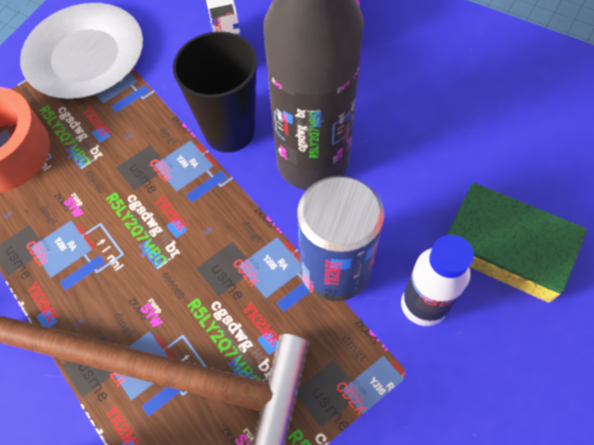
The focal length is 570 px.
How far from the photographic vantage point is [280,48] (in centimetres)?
42.6

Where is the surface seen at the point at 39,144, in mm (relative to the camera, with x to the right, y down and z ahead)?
(-276, -84, 599)

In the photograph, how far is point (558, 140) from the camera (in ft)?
1.999

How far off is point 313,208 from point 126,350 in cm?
21.2

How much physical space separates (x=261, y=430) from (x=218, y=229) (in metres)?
0.204

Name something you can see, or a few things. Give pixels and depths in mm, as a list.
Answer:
- sponge (518, 241): 525 mm
- hammer (182, 376): 479 mm
- cup (215, 75): 590 mm
- plate (81, 50): 682 mm

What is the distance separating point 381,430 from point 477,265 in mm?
175

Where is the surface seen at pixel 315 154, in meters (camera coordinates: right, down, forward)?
(0.017, -0.063, 0.530)

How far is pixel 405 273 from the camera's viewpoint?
0.546m

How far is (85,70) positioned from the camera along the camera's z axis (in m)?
0.667

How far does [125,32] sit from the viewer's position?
68.3cm

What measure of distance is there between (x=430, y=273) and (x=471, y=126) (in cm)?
24.0

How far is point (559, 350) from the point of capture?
510 millimetres

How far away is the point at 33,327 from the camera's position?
1.653 ft

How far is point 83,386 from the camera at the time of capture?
50.2 cm
